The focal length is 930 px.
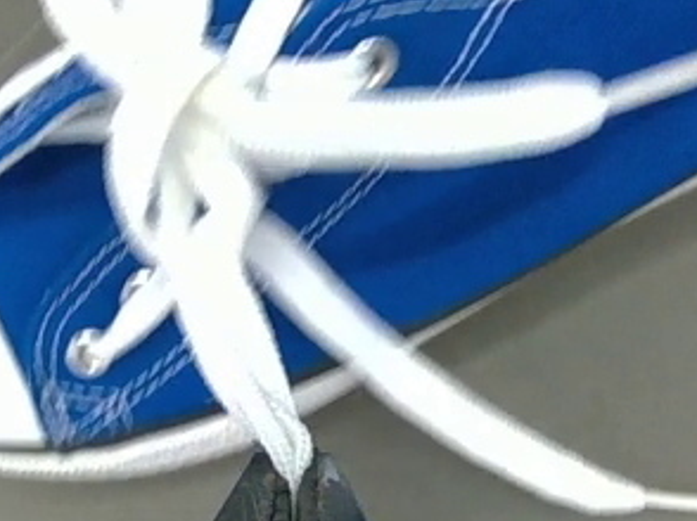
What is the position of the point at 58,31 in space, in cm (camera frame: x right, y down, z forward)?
(-7.4, -5.8, 23.7)

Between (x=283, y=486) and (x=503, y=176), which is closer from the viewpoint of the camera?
(x=283, y=486)

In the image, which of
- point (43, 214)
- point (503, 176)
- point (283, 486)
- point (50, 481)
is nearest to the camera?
point (283, 486)

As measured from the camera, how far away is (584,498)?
0.631 ft

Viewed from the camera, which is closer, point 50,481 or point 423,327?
point 423,327

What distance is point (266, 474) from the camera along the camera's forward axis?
0.130m

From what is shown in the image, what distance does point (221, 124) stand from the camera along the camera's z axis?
14.0 cm

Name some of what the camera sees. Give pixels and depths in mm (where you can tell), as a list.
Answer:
- lace strand (233, 323)
- knot (186, 145): 140 mm

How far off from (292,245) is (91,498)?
0.363 ft

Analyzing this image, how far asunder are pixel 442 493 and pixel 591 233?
70 mm

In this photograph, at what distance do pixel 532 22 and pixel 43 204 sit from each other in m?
0.101

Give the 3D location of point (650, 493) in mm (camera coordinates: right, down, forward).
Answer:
(62, 48, 189)

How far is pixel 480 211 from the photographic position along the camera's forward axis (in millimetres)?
172

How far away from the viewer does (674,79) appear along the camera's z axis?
0.157 m

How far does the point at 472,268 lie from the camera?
174 millimetres

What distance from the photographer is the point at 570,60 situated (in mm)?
160

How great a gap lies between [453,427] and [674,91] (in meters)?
0.077

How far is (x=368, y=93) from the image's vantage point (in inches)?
6.06
